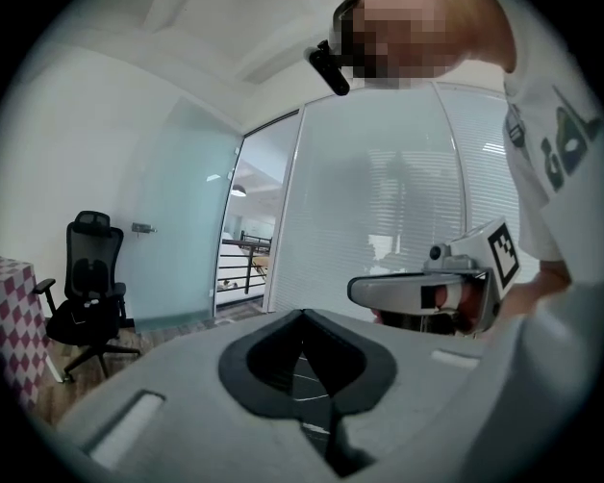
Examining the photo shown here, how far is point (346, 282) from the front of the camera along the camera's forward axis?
77.4 cm

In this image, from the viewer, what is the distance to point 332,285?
817 millimetres

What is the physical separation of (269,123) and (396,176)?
1.477 m

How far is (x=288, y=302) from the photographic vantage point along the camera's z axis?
3.154ft

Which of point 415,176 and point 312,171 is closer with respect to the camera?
point 415,176

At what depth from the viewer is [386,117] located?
709 millimetres

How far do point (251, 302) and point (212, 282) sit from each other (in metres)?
0.958

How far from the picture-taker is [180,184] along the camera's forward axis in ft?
3.744

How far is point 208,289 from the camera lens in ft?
5.062

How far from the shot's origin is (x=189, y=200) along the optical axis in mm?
1257

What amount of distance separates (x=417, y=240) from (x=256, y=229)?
7.460ft

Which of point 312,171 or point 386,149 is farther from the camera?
point 312,171

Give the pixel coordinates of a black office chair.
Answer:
[88, 277]

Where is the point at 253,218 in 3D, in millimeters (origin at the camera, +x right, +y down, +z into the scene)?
(-829, -387, 2395)

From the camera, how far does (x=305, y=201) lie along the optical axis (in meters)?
0.976

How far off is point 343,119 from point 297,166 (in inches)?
20.01

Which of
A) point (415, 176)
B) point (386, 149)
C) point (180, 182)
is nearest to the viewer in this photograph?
point (415, 176)

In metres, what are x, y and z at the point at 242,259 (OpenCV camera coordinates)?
(-0.971, 0.292, 2.280)
